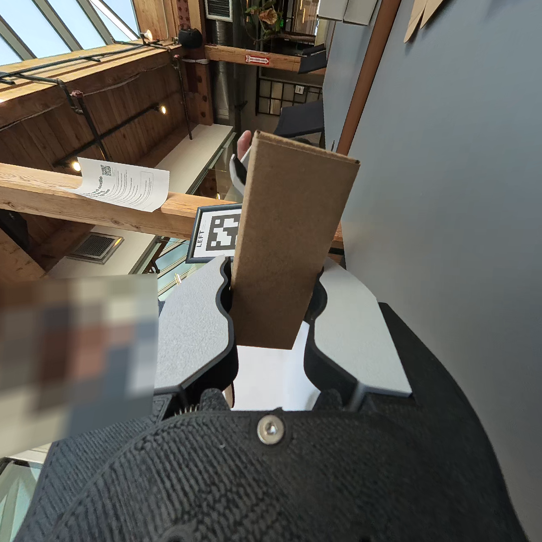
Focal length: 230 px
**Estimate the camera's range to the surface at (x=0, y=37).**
100.4 inches

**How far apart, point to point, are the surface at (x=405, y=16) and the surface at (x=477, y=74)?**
11.7 inches

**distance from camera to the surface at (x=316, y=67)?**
95.1 inches

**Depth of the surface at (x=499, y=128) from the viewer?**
6.1 inches

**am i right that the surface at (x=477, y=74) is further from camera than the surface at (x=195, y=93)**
no

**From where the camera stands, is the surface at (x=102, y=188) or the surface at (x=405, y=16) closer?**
the surface at (x=405, y=16)

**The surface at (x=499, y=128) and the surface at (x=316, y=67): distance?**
121.2 inches

